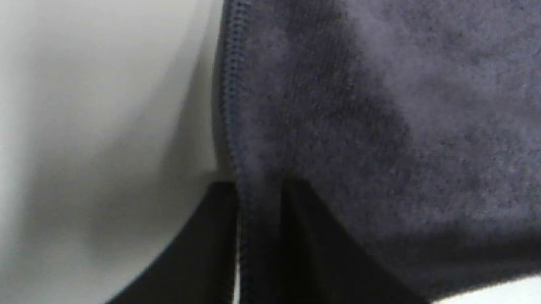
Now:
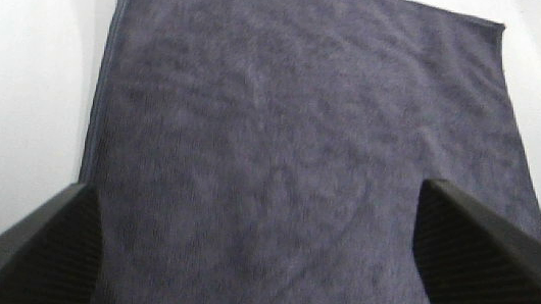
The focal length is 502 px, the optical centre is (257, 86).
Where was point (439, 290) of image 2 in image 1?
on the gripper
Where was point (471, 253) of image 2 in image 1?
on the gripper
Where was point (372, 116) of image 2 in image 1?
out of view
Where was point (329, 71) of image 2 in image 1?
out of view
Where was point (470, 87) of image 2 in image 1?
out of view
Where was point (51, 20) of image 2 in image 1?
out of view
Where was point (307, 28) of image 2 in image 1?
out of view
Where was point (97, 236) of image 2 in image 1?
on the gripper
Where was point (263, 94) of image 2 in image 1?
out of view
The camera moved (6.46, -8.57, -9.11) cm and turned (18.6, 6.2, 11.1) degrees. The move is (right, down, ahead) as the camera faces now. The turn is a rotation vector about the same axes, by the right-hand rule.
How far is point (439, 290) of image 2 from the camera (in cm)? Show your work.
In image 1: it moves with the camera, so can't triangulate
Estimated depth ≈ 10.9 cm
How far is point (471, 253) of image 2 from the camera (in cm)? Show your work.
In image 1: it moves with the camera, so can't triangulate
Estimated depth ≈ 9.5 cm
